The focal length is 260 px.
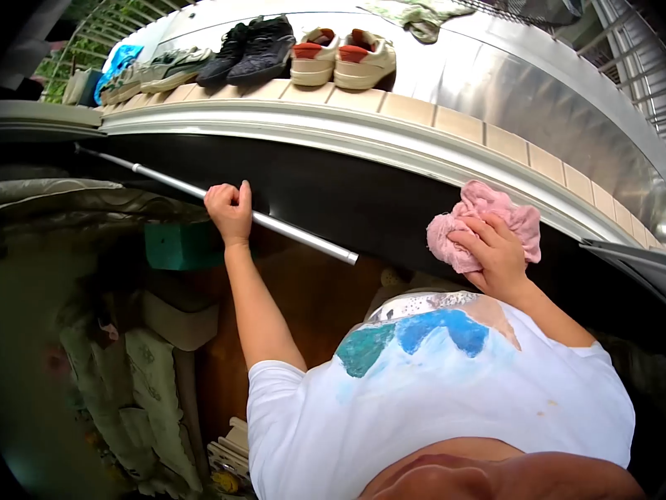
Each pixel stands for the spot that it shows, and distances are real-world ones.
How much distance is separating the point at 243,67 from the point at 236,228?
381mm

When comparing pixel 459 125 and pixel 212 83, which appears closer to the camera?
pixel 459 125

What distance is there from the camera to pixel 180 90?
538 mm

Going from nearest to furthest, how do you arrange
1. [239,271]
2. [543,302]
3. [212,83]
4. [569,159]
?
[543,302] → [239,271] → [212,83] → [569,159]

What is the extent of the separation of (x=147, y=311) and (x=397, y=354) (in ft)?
5.16

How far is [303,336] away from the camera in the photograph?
1.35 meters

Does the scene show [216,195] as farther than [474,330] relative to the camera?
Yes

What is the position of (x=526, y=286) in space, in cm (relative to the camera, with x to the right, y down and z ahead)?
(27.7, 5.0, 28.8)

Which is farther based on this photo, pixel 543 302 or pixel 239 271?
pixel 239 271

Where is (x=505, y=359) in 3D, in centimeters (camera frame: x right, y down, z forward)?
(16.4, 10.3, 18.6)

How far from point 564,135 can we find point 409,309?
4.897ft

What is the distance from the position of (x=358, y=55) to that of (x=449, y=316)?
0.48 metres

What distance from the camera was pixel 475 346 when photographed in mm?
213

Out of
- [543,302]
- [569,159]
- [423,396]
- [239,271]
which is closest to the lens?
[423,396]

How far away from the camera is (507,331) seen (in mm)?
220

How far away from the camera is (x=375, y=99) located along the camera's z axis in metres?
0.44

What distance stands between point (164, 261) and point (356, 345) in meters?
0.98

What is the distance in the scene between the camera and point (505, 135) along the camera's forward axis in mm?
398

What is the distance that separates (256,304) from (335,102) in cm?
39.5

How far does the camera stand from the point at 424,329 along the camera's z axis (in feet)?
0.87

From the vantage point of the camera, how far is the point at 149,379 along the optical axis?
4.367ft

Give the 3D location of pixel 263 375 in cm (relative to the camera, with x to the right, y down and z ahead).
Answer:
(-9.4, 16.7, 30.5)

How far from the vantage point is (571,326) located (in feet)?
0.84
